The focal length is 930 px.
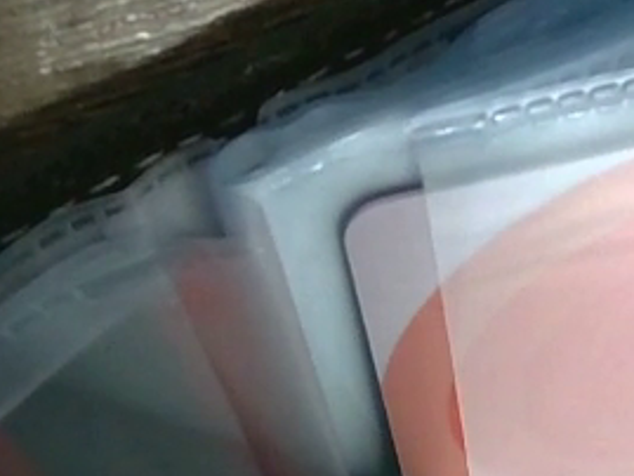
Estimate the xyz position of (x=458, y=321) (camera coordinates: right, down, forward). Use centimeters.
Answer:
(1.1, 0.6, 6.9)

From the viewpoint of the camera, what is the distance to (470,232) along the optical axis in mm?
63

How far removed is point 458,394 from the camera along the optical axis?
0.076m

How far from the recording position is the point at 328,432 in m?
0.075

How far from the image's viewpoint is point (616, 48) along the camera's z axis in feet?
0.192

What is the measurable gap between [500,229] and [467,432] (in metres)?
0.024

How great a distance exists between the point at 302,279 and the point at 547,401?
0.095ft

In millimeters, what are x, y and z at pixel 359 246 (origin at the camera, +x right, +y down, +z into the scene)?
(3, 1, 61)

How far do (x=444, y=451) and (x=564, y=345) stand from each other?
0.015 m

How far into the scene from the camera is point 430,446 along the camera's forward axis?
80 millimetres

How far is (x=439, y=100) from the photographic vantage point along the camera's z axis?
2.24 inches

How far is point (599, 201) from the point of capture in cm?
6.3

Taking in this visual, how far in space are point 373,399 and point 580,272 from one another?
0.019m

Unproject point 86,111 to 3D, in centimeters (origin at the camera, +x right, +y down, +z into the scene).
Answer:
(-1.4, -0.7, 5.6)

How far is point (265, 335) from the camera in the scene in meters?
0.064

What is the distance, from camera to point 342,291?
6.4cm

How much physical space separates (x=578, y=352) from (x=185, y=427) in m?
0.032
